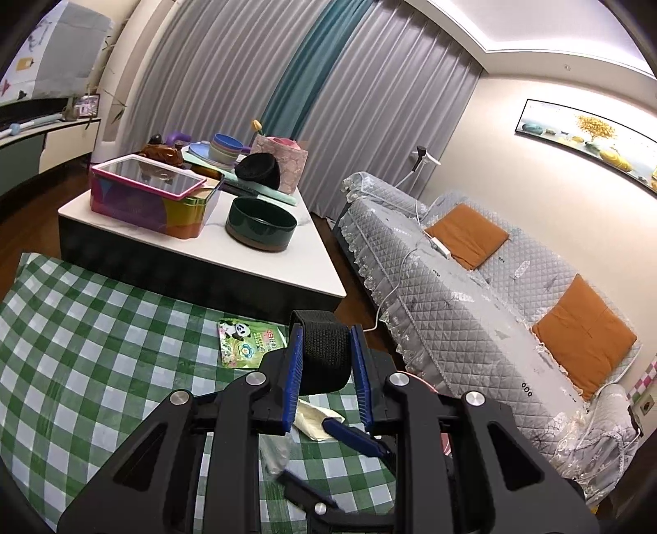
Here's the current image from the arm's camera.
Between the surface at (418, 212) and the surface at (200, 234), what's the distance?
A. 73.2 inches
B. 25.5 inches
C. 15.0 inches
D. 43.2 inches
A.
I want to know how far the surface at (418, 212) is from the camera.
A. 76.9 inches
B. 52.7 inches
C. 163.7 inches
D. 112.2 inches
A.
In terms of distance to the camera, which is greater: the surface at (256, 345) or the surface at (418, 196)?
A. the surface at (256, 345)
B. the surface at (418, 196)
B.
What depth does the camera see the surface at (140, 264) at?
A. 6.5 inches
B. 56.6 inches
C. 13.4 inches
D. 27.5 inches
C.
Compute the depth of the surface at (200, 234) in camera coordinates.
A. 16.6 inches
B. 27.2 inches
A.
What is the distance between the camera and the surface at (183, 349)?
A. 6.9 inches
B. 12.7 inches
B.
